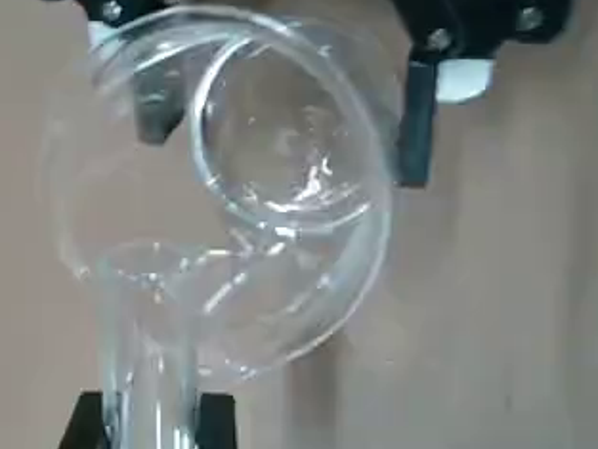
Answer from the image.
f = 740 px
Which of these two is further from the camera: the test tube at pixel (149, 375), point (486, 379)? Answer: Point (486, 379) is more distant.
